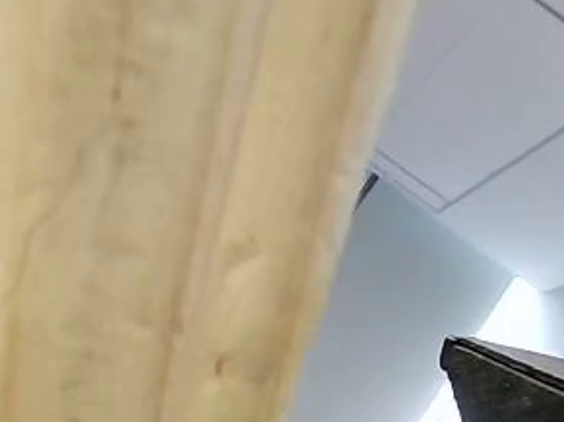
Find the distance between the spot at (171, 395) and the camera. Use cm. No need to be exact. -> roughly 6 cm
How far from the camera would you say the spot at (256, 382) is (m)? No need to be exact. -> roughly 0.07 m
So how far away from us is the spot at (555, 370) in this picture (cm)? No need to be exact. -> roughly 8 cm
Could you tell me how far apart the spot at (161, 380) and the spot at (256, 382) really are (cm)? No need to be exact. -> roughly 1 cm
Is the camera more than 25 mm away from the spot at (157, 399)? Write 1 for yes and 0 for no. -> 1
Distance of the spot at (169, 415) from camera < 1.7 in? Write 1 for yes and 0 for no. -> 0
